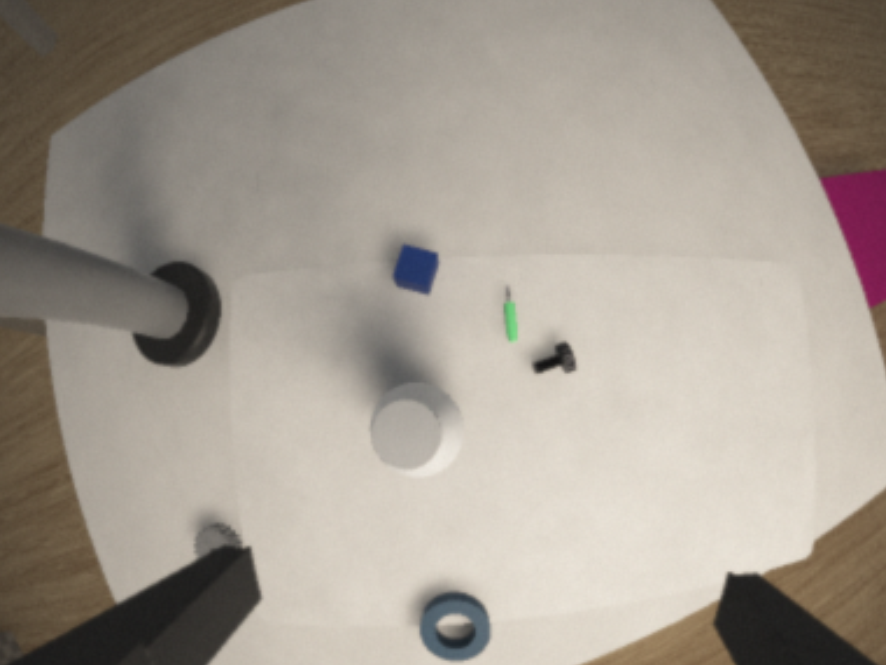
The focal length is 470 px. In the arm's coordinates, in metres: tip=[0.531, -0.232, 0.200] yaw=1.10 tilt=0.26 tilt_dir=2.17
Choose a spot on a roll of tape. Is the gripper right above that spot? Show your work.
Roll of tape: at (455, 645)
Going straight down, the gripper lands at: (464, 461)
Offset right in the image ~ -0.004 m
Offset up in the image ~ -0.151 m
Image right, in the arm's axes = (cos(yaw), sin(yaw)) = (cos(1.10), sin(1.10)) = (0.454, 0.891)
Image up, in the arm's axes = (-sin(yaw), cos(yaw)) = (-0.891, 0.454)
Move = offset right * image right + offset up * image up = -0.004 * (0.454, 0.891) + (-0.151) * (-0.891, 0.454) = (0.133, -0.072) m
Target = tip + move = (0.531, -0.232) + (0.133, -0.072) = (0.664, -0.304) m
Length of the move = sqrt(0.133**2 + (-0.072)**2) = 0.151 m
Lined up (within 0.02 m)? 0.151 >= 0.02, so no
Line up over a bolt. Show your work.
Bolt: at (558, 360)
Going straight down, the gripper lands at: (464, 461)
Offset right in the image ~ 0.067 m
Offset up in the image ~ 0.079 m
Image right, in the arm's axes = (cos(yaw), sin(yaw)) = (cos(1.10), sin(1.10)) = (0.454, 0.891)
Image up, in the arm's axes = (-sin(yaw), cos(yaw)) = (-0.891, 0.454)
Move = offset right * image right + offset up * image up = 0.067 * (0.454, 0.891) + 0.079 * (-0.891, 0.454) = (-0.040, 0.096) m
Target = tip + move = (0.531, -0.232) + (-0.040, 0.096) = (0.491, -0.136) m
Length of the move = sqrt((-0.040)**2 + 0.096**2) = 0.104 m
Lined up already (within 0.02 m)? 0.104 >= 0.02, so no
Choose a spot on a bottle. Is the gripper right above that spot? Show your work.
Bottle: at (416, 430)
Going straight down, the gripper lands at: (464, 461)
Offset right in the image ~ -0.023 m
Offset up in the image ~ 0.031 m
Image right, in the arm's axes = (cos(yaw), sin(yaw)) = (cos(1.10), sin(1.10)) = (0.454, 0.891)
Image up, in the arm's axes = (-sin(yaw), cos(yaw)) = (-0.891, 0.454)
Move = offset right * image right + offset up * image up = -0.023 * (0.454, 0.891) + 0.031 * (-0.891, 0.454) = (-0.038, -0.006) m
Target = tip + move = (0.531, -0.232) + (-0.038, -0.006) = (0.493, -0.238) m
Length of the move = sqrt((-0.038)**2 + (-0.006)**2) = 0.038 m
Lined up (within 0.02 m)? 0.038 >= 0.02, so no
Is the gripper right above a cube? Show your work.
Cube: at (416, 269)
Going straight down, the gripper lands at: (464, 461)
Offset right in the image ~ -0.041 m
Offset up in the image ~ 0.141 m
Image right, in the arm's axes = (cos(yaw), sin(yaw)) = (cos(1.10), sin(1.10)) = (0.454, 0.891)
Image up, in the arm's axes = (-sin(yaw), cos(yaw)) = (-0.891, 0.454)
Move = offset right * image right + offset up * image up = -0.041 * (0.454, 0.891) + 0.141 * (-0.891, 0.454) = (-0.144, 0.027) m
Target = tip + move = (0.531, -0.232) + (-0.144, 0.027) = (0.387, -0.205) m
Length of the move = sqrt((-0.144)**2 + 0.027**2) = 0.147 m
Lined up (within 0.02 m)? 0.147 >= 0.02, so no
